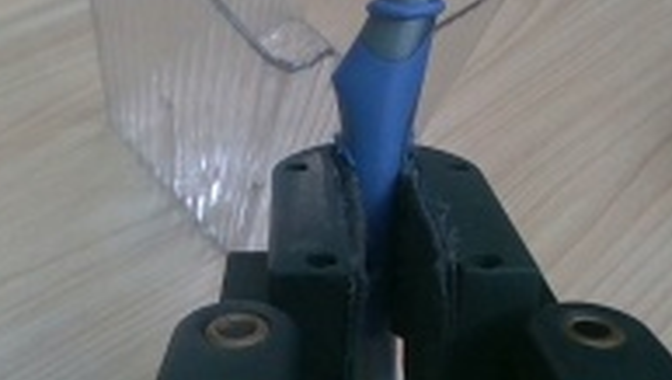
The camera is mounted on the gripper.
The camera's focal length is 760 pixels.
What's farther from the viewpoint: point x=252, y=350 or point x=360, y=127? Point x=360, y=127.
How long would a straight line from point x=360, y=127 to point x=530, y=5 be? Approximately 0.292 meters.
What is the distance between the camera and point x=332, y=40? Approximately 0.328 meters.
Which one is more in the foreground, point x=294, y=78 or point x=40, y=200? Point x=294, y=78.
